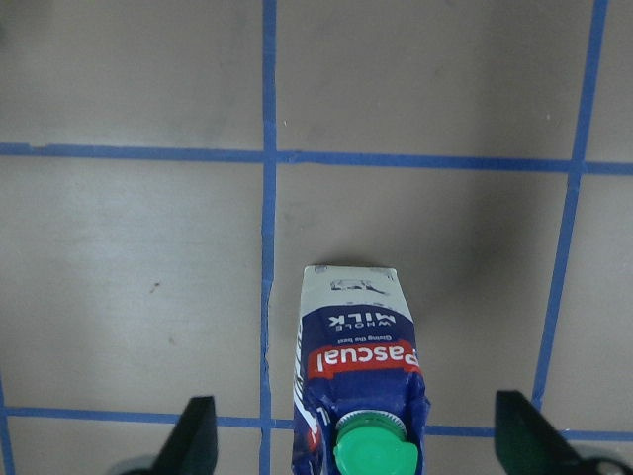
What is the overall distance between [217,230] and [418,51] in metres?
0.207

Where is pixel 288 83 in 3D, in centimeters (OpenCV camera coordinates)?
(-2.6, -11.3, 34.4)

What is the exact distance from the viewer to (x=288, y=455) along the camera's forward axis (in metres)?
0.425

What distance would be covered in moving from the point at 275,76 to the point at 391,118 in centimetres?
9.3

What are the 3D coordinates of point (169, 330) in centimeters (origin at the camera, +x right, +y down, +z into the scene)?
(-13.2, 8.3, 39.5)

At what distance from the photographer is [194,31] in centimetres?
33.6

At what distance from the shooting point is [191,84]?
34.5 centimetres

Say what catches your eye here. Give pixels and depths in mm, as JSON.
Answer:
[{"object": "carton", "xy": [358, 362], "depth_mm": 213}]

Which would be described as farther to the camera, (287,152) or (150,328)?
(150,328)

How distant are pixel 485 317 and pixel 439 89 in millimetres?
190

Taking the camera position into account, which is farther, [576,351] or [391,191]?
[576,351]

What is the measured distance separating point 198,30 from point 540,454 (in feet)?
1.102

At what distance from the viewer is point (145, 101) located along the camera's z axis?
34.9 cm

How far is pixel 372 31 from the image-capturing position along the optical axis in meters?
0.334

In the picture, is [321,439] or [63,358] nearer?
[321,439]

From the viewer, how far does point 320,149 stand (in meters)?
0.355

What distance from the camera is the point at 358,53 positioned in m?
0.338

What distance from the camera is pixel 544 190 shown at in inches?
14.11
